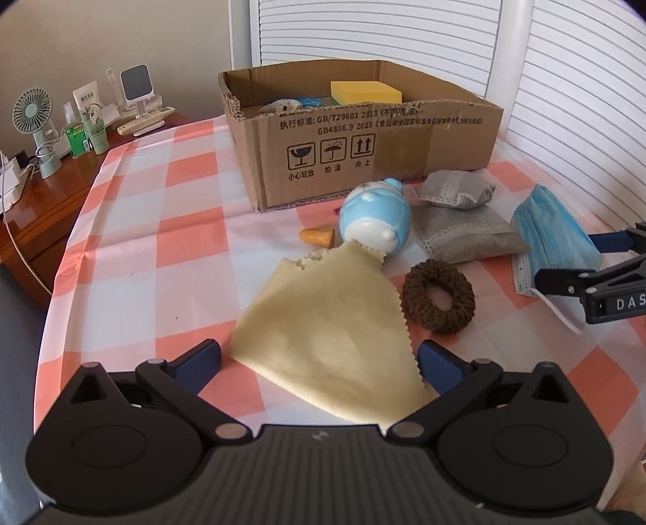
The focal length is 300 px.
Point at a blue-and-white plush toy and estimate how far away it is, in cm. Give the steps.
Position in the image: (375, 212)
Edges: (344, 201), (410, 222)
Apparent size = √((410 − 344)² + (222 − 201)²) = 69 px
Actual size ≈ 4.1 cm
Distance from the camera = focal length × actual size / apparent size = 300 × 4.1 / 69 = 17.8 cm
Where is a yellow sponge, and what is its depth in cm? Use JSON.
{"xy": [346, 91], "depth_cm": 30.0}
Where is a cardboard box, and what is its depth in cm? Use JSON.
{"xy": [303, 155], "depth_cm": 19.6}
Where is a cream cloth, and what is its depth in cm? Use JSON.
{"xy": [324, 330], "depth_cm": 14.3}
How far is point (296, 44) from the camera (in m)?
0.63
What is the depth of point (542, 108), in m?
0.31
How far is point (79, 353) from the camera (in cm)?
13.6
